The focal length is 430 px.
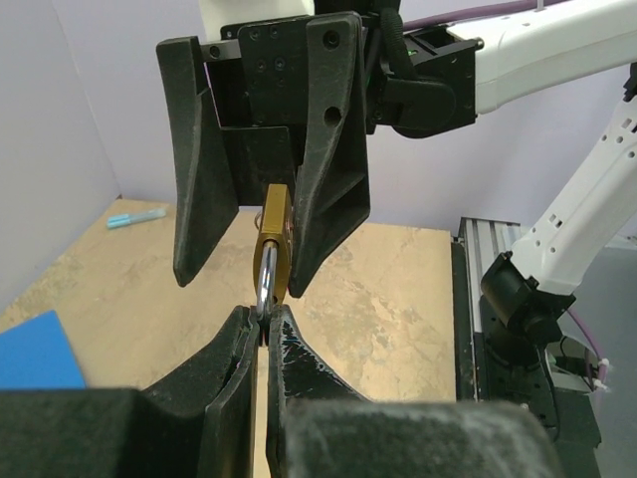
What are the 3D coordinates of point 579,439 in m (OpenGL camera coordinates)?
(0.285, -0.220, -0.483)

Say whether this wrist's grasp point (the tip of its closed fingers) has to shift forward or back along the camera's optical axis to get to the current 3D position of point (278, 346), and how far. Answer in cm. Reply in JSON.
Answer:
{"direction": "back", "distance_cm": 4.5}

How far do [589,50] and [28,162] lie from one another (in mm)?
785

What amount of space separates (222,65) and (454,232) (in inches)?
26.90

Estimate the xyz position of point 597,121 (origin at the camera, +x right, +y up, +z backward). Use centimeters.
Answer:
(41.3, 17.3, -66.1)

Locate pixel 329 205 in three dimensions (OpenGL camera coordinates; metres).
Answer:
(0.005, 0.016, -0.203)

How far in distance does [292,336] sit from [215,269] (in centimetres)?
64.7

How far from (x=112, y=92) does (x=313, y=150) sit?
0.77 meters

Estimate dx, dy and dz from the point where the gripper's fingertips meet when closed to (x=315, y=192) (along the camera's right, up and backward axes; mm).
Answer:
(17, 46, -39)

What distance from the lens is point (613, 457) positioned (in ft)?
1.54

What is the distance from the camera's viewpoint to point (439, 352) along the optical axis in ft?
1.94

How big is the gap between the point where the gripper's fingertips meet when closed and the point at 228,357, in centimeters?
5.3

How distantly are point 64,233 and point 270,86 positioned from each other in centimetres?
73.9

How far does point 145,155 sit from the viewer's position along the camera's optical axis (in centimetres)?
87.1

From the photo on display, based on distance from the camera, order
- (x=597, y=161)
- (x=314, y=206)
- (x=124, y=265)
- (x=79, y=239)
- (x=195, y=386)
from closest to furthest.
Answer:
(x=195, y=386), (x=314, y=206), (x=597, y=161), (x=124, y=265), (x=79, y=239)

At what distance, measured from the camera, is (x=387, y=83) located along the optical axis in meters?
0.28

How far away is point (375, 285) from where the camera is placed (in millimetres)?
693

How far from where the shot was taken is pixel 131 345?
0.60 meters

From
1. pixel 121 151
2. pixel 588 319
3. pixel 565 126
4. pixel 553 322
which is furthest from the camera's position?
pixel 121 151

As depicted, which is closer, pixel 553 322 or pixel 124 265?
pixel 553 322

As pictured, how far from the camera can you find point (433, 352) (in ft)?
1.94

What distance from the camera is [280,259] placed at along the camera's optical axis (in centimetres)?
14.4

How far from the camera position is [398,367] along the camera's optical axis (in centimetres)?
57.1

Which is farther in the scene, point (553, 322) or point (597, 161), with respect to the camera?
point (553, 322)

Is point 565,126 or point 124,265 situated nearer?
point 565,126

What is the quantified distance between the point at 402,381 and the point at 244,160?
0.41m

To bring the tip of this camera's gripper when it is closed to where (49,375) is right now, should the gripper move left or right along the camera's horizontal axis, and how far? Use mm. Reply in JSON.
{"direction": "left", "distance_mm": 344}
